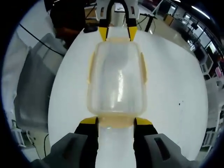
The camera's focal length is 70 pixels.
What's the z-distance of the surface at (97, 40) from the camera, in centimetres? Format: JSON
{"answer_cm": 34.3}
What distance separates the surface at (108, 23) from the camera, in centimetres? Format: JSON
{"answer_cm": 13.5}
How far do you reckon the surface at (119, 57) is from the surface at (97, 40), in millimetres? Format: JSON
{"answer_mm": 245}
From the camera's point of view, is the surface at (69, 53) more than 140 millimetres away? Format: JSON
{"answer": true}
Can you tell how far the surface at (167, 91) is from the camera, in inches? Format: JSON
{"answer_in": 10.2}
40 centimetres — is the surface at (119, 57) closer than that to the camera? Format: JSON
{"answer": true}
